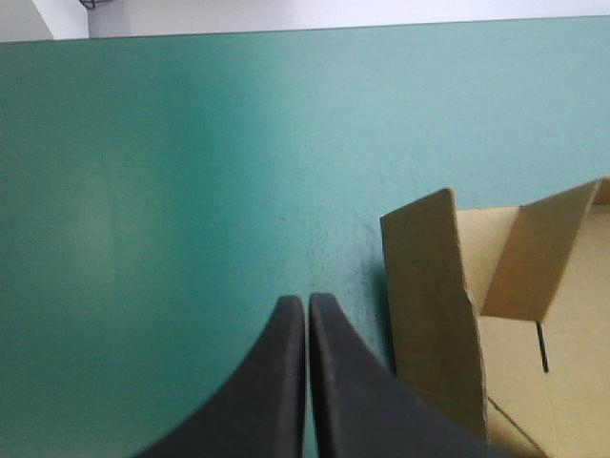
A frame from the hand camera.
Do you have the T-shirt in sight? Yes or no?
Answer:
No.
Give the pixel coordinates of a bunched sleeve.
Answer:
Not visible.
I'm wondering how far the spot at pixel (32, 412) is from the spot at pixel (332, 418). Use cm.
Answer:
34.7 centimetres.
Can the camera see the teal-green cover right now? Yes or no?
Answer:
Yes.
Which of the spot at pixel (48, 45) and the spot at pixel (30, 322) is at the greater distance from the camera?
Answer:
The spot at pixel (48, 45).
